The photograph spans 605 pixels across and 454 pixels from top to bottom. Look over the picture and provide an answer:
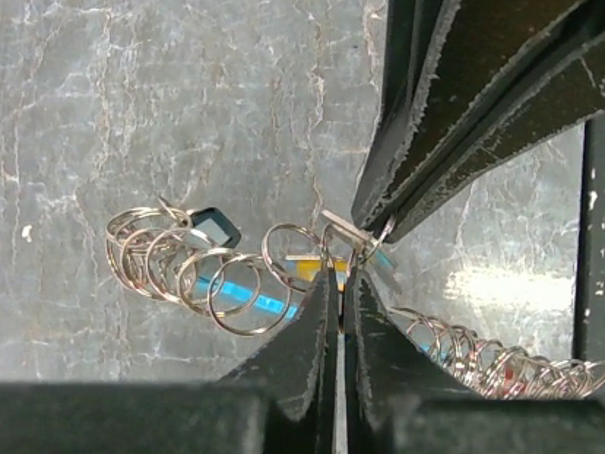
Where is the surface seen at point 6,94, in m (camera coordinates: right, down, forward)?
(-0.207, -0.094, 0.415)

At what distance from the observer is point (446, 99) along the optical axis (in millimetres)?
108

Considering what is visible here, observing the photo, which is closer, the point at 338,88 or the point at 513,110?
the point at 513,110

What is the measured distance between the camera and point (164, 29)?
16.37 inches

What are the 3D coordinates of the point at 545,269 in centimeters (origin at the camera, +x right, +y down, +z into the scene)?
(14.9, 2.6, 34.2)

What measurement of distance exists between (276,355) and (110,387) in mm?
57

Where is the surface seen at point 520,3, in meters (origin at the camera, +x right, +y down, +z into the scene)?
(0.033, -0.034, 0.082)

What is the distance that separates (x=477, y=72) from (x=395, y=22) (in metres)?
0.049

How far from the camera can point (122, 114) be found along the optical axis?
0.401 metres

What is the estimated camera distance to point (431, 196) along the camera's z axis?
0.135 m

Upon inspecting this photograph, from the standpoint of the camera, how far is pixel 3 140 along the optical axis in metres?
0.406

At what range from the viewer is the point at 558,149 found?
0.360 m

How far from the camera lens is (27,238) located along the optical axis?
0.384 m

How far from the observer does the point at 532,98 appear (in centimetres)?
10.1

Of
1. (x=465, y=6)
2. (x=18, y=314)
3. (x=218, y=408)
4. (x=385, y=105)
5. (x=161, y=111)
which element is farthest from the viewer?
(x=161, y=111)

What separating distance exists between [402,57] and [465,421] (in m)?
0.123

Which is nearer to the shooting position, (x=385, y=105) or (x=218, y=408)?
(x=218, y=408)

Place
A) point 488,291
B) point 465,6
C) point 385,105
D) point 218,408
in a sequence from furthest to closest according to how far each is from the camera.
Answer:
point 488,291, point 385,105, point 465,6, point 218,408

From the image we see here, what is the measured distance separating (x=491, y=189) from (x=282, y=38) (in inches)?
7.06

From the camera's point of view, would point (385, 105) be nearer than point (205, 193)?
Yes

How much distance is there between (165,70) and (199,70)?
24mm

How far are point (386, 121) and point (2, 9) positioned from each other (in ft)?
1.312

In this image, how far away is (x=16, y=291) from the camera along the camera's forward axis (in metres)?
0.376
